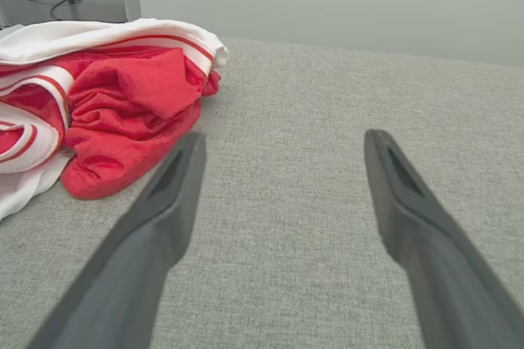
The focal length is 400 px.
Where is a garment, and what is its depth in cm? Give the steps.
Location: (86, 87)
Opposite edges: (9, 35), (58, 177)
Span in the image = sqrt((58 - 9)^2 + (177 - 35)^2) = 150 px
Real span: about 8.9 cm
Distance from the camera = focal length * real span / span in the image = 400 * 8.9 / 150 = 23.7 cm
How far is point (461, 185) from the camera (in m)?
0.258
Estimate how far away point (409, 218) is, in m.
0.081
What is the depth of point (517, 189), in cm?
25.9
